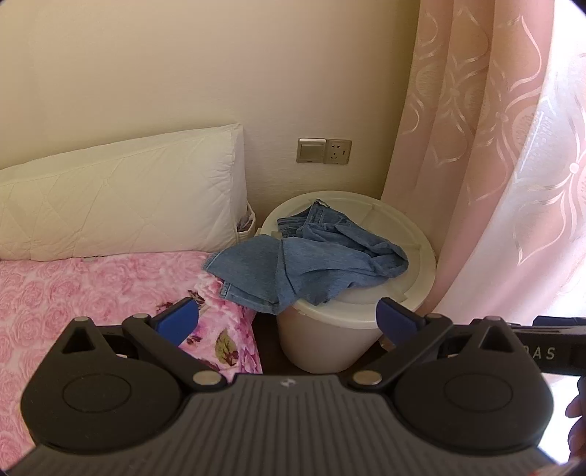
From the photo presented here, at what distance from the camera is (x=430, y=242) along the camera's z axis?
28.24 inches

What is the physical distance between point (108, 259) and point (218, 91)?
0.547 m

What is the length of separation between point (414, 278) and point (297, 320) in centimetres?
30.5

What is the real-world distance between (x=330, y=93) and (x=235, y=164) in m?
0.328

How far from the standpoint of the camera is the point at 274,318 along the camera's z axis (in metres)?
1.097

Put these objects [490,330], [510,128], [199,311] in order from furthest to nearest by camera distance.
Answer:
1. [199,311]
2. [510,128]
3. [490,330]

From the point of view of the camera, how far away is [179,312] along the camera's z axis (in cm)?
11.7

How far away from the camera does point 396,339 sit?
0.358ft

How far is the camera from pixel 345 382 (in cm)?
6.1

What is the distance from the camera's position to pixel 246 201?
813 mm

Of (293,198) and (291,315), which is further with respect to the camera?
(293,198)

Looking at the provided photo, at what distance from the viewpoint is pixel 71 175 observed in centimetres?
57.5

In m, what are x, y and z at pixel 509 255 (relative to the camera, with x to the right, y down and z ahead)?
(0.378, 0.035, 0.357)

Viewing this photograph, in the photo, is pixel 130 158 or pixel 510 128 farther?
pixel 130 158

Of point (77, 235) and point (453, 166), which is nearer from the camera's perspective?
point (453, 166)

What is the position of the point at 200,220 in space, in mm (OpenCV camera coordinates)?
(-218, -37, 654)

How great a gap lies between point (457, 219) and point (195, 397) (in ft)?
2.059

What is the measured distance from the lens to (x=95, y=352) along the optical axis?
0.198 ft

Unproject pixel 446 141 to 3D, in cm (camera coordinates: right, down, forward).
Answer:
(37.1, -22.0, 54.3)

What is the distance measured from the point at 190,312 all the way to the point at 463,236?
0.580m

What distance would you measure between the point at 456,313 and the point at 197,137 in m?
0.723

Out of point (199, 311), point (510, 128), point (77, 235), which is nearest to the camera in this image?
point (510, 128)

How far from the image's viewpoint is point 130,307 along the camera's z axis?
544mm
